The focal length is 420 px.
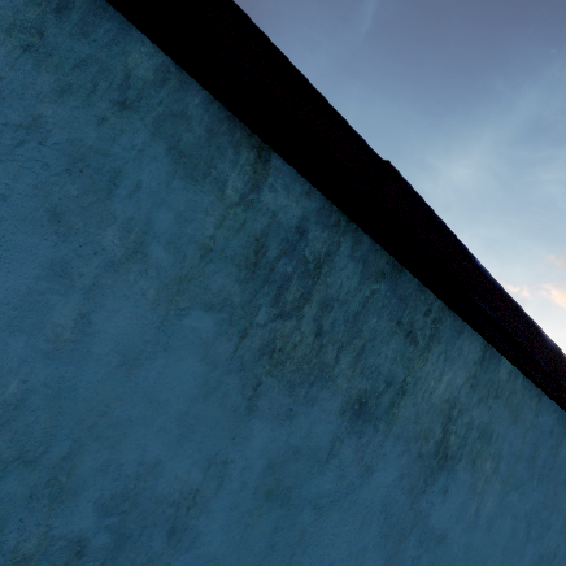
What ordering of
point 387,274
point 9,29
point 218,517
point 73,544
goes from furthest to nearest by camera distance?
point 387,274 > point 218,517 > point 73,544 > point 9,29

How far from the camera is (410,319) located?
2.05m

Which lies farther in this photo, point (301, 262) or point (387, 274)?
point (387, 274)

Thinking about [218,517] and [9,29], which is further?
[218,517]

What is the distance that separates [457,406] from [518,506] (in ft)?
3.53

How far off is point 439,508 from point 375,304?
1.29 m

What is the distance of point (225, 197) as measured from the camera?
1462 millimetres

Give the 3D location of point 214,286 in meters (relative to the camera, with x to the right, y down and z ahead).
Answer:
(-0.24, 0.00, 1.50)

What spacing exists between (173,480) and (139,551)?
245mm

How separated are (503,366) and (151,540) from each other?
2070 mm

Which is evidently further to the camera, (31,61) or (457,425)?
(457,425)

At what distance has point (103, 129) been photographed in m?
1.22

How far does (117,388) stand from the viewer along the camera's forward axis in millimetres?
1381

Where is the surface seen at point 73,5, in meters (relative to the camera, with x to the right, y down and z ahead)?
(-0.60, -0.80, 1.13)

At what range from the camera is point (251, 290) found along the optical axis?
1.57 m

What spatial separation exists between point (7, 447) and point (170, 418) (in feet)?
1.56

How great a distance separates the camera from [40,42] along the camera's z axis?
1107mm

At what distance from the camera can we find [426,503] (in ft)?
7.61

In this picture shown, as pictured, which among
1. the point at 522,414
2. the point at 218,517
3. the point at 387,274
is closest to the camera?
the point at 218,517

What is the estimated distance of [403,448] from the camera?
7.08 ft

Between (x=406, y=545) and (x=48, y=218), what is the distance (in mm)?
2304

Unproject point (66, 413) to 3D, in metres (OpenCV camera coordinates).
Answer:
(-0.66, 0.39, 1.31)

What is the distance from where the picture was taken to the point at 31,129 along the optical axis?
1135 millimetres
